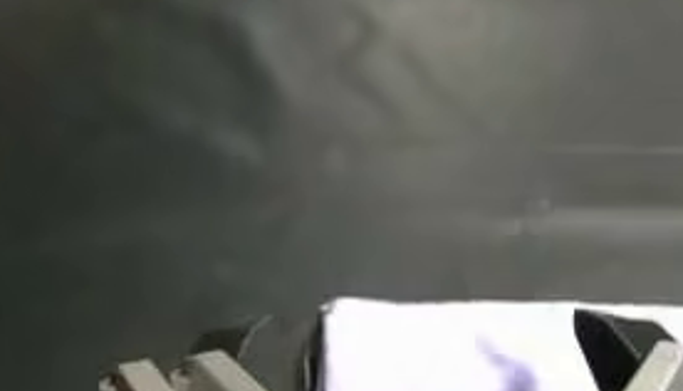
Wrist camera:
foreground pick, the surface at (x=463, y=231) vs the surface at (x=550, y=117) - The surface at (x=463, y=231)
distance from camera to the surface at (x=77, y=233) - 27.6 cm
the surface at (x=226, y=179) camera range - 30.0 cm
